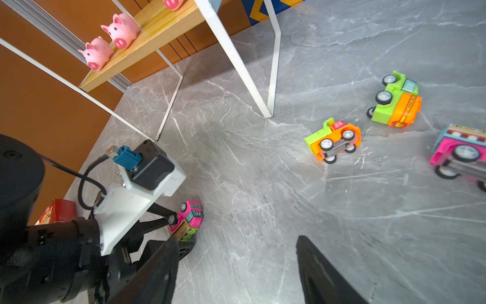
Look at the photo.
> tcp to the orange-and-green truck at x=399, y=100 along the approach axis, how far
In cm, please.
10.5 cm
> In order to align with the orange-and-green truck at x=399, y=100, should the arm translate left or right?
right
> Which direction, up or down in its own view, must the hand go to point right at the orange-and-green truck at x=399, y=100?
up
